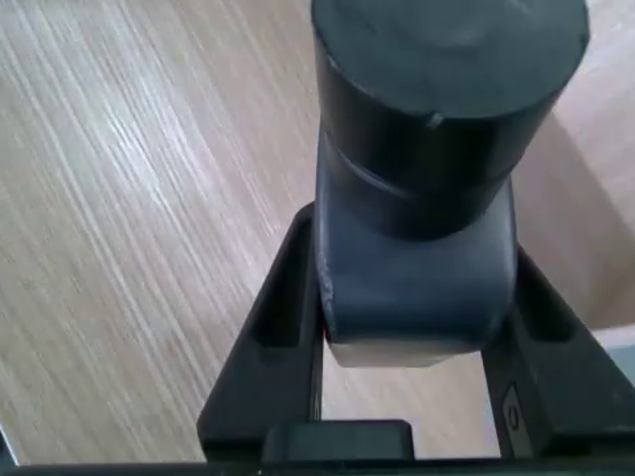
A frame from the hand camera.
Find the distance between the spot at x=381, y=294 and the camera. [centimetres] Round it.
7

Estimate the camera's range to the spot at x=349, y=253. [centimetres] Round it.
7

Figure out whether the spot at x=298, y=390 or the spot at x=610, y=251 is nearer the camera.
spot at x=298, y=390

